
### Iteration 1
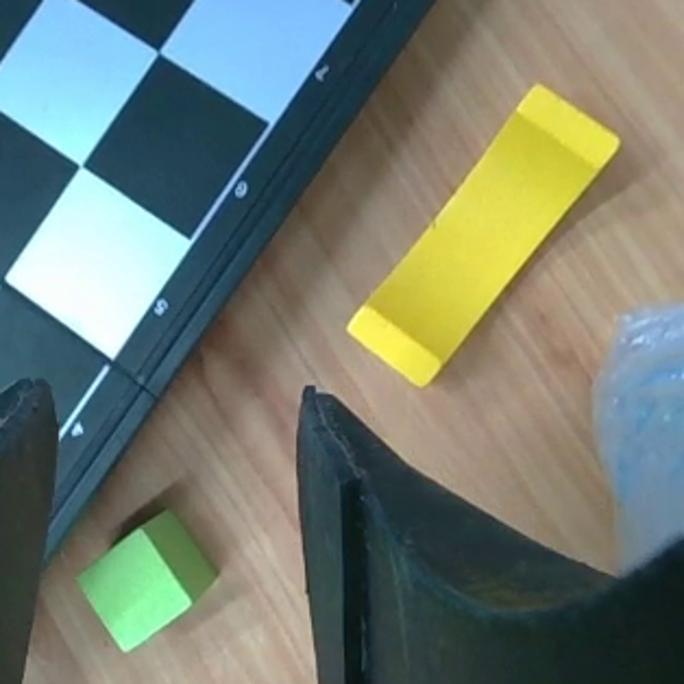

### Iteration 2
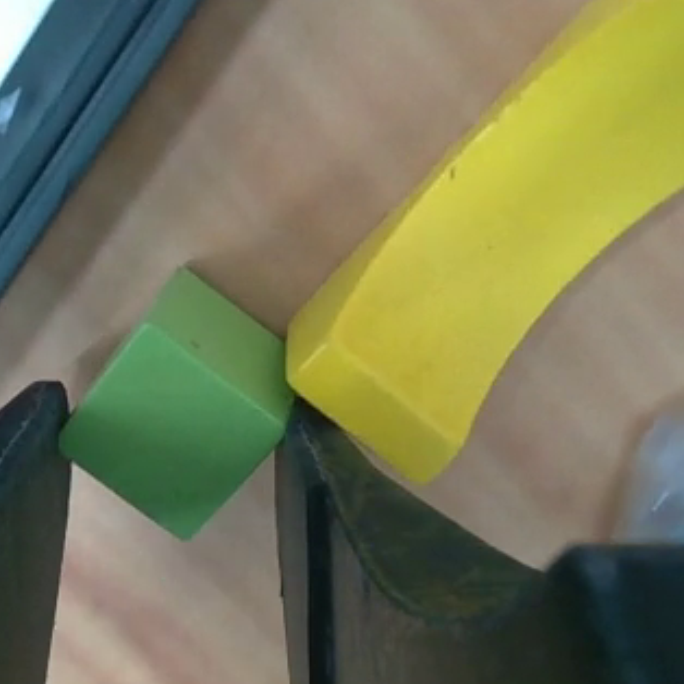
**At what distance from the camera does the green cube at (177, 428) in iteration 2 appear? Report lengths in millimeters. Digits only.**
130

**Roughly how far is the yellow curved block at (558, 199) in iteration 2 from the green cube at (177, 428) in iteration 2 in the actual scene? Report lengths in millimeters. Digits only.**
59

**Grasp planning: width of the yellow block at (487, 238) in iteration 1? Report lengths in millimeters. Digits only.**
25

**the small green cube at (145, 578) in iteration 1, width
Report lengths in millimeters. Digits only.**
33

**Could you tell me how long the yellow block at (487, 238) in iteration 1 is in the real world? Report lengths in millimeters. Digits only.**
75

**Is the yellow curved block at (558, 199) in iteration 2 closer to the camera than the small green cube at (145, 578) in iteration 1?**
yes

